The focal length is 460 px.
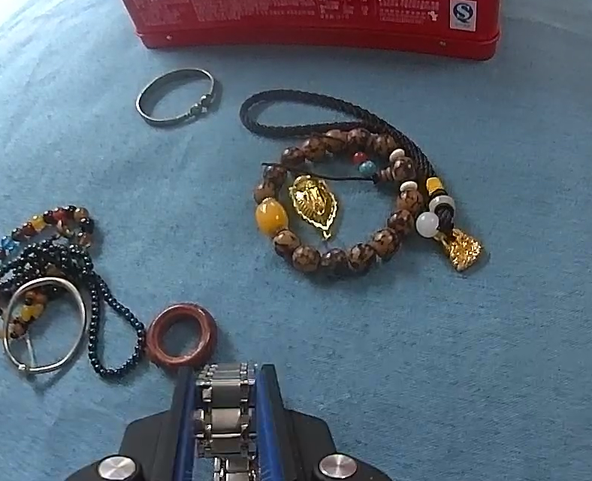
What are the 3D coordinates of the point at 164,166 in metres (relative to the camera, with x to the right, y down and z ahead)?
(-0.069, -0.040, 0.235)

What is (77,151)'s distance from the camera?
25.7 centimetres

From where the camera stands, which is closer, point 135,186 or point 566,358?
point 566,358

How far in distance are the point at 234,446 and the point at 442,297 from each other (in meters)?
0.104

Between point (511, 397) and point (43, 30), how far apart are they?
477 millimetres

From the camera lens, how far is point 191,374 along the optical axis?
111 millimetres

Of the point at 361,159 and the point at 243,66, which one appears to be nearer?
the point at 361,159

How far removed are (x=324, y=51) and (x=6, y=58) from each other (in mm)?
317

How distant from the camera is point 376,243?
183 mm

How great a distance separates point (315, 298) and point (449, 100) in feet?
0.431

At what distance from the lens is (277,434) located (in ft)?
0.288

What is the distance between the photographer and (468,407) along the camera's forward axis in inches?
5.98

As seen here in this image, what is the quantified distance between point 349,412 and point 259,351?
43 millimetres

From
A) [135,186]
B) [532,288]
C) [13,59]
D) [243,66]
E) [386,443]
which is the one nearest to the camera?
[386,443]

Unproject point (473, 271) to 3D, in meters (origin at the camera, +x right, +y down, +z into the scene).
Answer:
(0.073, 0.012, 0.179)

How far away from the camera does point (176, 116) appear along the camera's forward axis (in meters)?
0.255

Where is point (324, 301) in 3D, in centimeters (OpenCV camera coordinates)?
(1.2, 2.4, 18.2)

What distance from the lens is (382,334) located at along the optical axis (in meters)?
0.172

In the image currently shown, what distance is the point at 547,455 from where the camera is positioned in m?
0.136

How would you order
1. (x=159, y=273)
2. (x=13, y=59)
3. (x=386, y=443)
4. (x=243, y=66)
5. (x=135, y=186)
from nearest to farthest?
1. (x=386, y=443)
2. (x=159, y=273)
3. (x=135, y=186)
4. (x=243, y=66)
5. (x=13, y=59)

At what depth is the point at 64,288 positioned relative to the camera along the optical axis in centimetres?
20.3

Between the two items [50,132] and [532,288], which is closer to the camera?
[532,288]

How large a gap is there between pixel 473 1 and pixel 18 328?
28.9 centimetres
